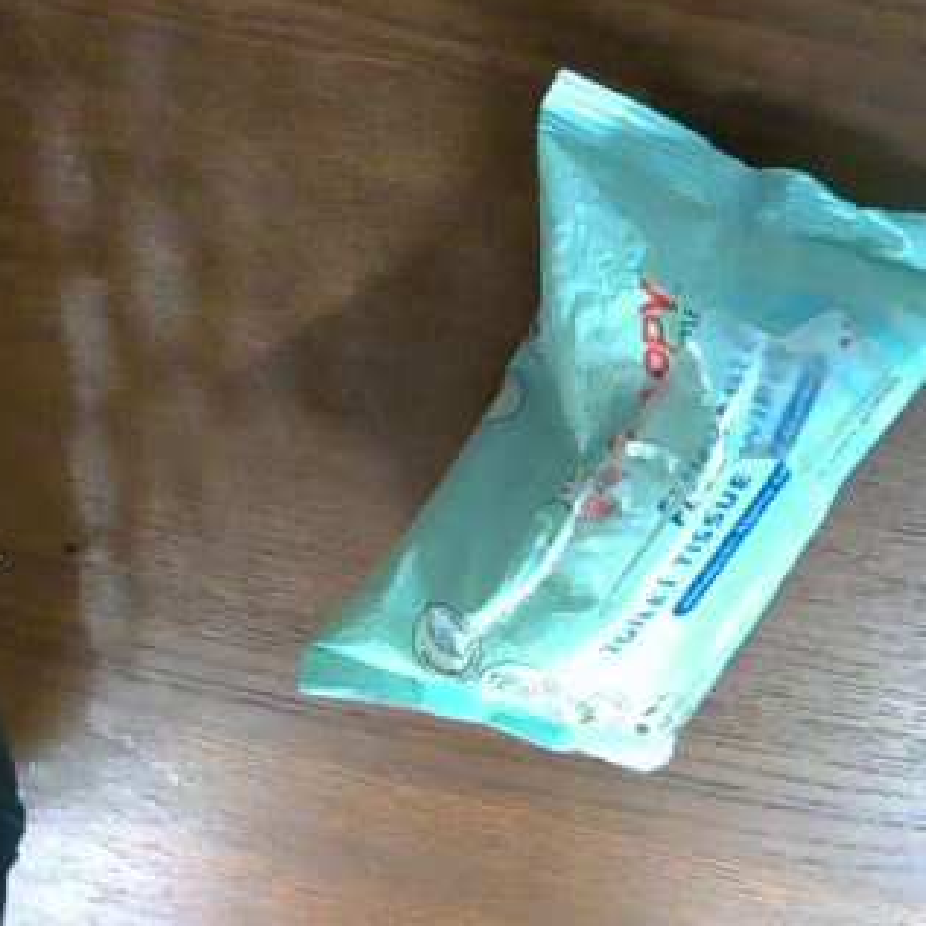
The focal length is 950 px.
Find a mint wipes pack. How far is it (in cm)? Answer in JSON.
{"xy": [758, 308], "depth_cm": 14.4}
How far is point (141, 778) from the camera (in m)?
0.263
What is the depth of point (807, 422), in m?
0.145
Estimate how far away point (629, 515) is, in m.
0.151
